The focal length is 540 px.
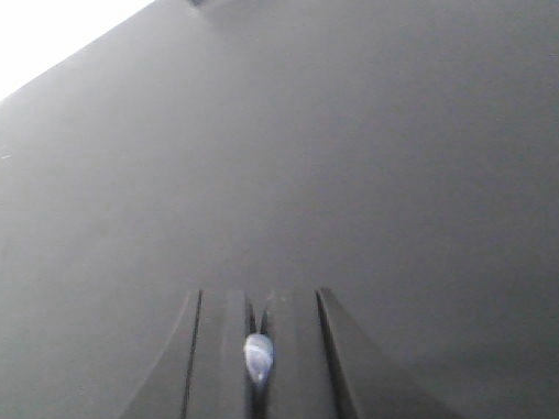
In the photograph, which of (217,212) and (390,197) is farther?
(217,212)

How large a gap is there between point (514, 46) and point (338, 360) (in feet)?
0.95

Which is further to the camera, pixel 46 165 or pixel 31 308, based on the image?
pixel 46 165

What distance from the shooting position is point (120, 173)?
476 mm

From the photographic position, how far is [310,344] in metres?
0.10

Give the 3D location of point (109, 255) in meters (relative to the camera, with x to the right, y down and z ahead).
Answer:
(-0.128, 0.035, 0.407)

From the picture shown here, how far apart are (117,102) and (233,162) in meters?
0.24

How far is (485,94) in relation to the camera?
0.32 meters

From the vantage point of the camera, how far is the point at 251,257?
33.6cm

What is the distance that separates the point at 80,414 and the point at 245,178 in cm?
17.9

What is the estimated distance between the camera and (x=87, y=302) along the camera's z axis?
0.38m

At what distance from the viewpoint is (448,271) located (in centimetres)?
26.6

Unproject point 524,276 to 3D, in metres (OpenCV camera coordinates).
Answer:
(0.107, 0.029, 0.246)

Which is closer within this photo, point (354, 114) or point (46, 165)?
point (354, 114)

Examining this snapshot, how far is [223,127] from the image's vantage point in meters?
0.43

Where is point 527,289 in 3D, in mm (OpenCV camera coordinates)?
(107, 34, 241)

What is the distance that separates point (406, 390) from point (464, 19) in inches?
13.33

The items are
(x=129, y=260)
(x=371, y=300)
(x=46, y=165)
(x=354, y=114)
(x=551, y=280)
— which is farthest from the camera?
(x=46, y=165)

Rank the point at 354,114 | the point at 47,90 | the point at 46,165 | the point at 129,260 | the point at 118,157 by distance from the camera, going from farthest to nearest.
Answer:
1. the point at 47,90
2. the point at 46,165
3. the point at 118,157
4. the point at 129,260
5. the point at 354,114

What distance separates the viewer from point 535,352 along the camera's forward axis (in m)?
0.22

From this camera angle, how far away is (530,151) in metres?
0.28

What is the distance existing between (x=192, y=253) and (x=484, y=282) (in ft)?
0.62

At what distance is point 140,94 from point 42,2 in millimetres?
253
